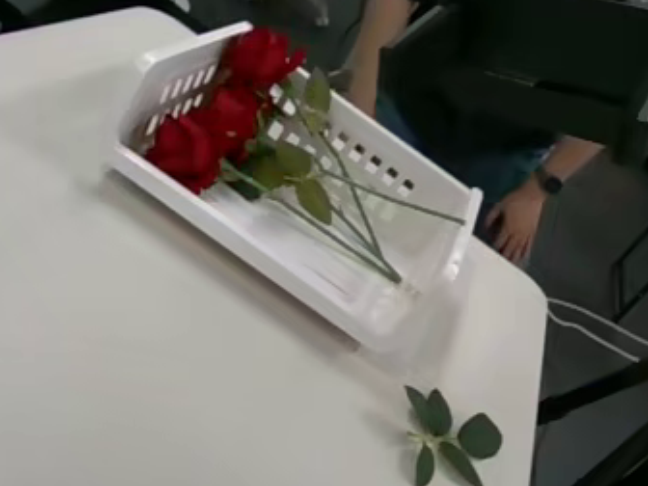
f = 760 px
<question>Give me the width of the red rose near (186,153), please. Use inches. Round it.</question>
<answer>The breadth of the red rose near (186,153) is about 3 in.</answer>
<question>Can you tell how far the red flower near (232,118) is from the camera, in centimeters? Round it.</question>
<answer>In camera coordinates, the red flower near (232,118) has a depth of 79 cm.</answer>
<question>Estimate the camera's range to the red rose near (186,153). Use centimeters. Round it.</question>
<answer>The camera sees the red rose near (186,153) at a depth of 75 cm.</answer>
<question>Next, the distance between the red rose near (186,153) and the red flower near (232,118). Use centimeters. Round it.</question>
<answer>The distance of the red rose near (186,153) from the red flower near (232,118) is about 7 cm.</answer>
